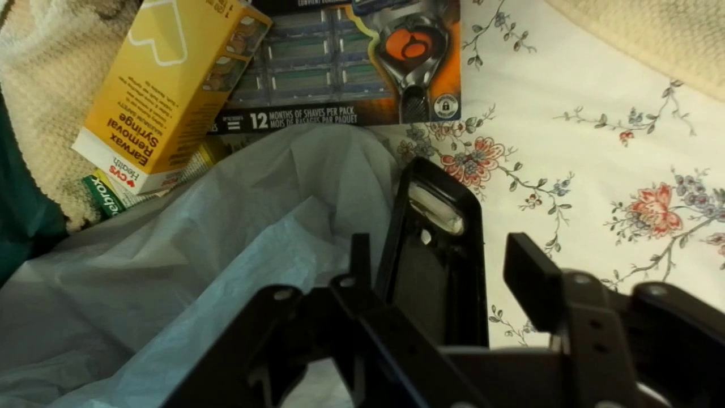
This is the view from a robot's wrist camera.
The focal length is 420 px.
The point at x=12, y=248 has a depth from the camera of 266 mm.
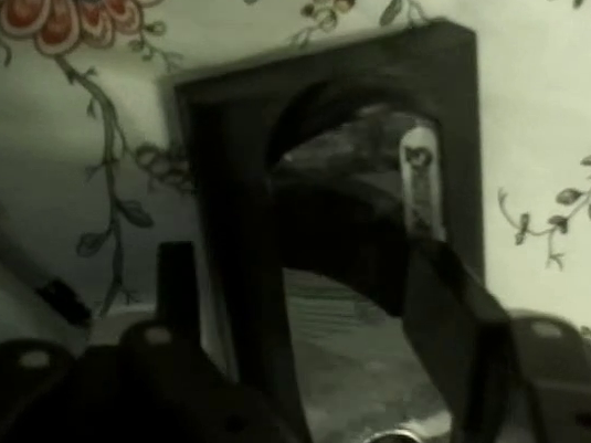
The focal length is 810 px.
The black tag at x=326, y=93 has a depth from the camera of 148 mm.
